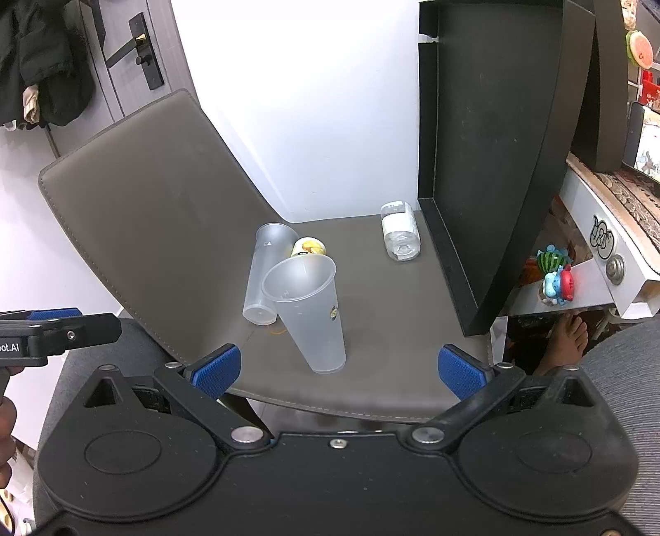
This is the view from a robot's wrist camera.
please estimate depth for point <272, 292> Approximately 33.1 centimetres.
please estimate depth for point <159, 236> Approximately 40.2 centimetres.
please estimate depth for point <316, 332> Approximately 33.0 centimetres.
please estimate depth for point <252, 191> Approximately 61.3 centimetres.
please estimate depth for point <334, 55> Approximately 44.3 centimetres.
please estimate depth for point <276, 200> Approximately 70.3 centimetres.
